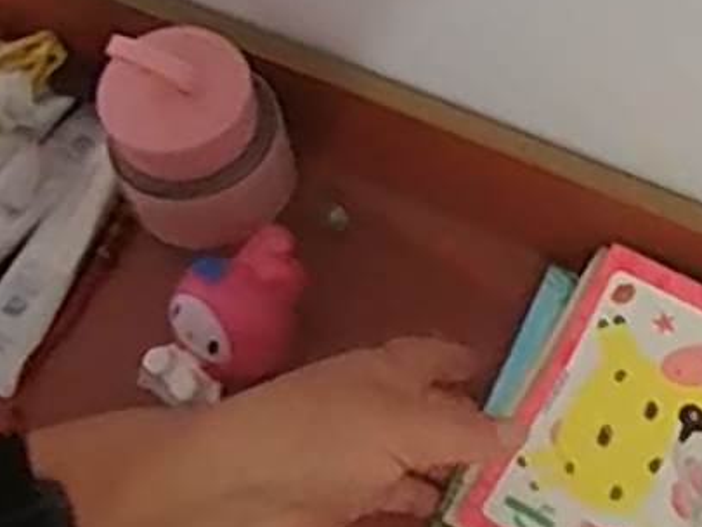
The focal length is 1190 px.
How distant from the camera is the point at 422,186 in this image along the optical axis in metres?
0.595

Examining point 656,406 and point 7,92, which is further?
point 7,92

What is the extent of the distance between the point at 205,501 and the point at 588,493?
0.165 metres

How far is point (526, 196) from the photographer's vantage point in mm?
580

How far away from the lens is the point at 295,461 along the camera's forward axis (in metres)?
0.409

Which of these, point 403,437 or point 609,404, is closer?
point 403,437

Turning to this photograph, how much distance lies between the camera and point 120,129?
0.517 metres

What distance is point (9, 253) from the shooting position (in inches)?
23.29

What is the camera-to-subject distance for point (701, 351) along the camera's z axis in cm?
48.4

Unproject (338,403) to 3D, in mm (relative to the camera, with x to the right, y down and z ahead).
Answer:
(-4, 49, 419)

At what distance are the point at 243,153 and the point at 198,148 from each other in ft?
0.087

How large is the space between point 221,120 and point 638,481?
0.227 metres

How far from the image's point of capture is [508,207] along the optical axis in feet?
1.913

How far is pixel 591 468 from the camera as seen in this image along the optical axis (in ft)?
1.591

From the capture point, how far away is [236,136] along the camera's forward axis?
516mm

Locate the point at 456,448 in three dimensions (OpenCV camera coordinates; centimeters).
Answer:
(3.8, 6.7, 42.8)

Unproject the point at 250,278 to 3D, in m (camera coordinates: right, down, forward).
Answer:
(-0.044, 0.006, 0.529)

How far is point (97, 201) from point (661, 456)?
0.294 metres

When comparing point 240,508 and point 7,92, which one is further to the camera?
point 7,92

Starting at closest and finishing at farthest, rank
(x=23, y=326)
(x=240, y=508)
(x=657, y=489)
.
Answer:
(x=240, y=508) < (x=657, y=489) < (x=23, y=326)

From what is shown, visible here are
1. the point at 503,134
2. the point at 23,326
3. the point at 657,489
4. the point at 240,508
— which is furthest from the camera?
the point at 23,326

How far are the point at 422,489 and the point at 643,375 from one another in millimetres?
105

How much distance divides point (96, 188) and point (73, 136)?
0.157 ft
